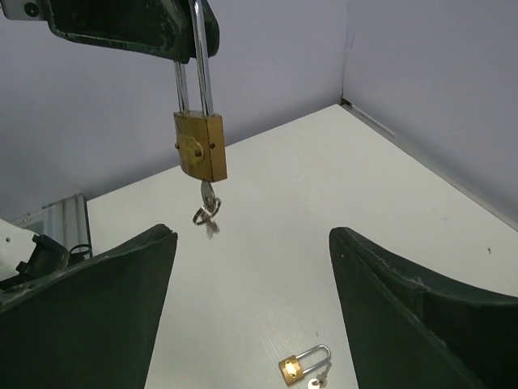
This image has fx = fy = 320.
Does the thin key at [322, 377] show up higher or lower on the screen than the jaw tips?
lower

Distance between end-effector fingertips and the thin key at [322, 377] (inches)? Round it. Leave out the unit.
15

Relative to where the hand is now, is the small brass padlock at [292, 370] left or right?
right

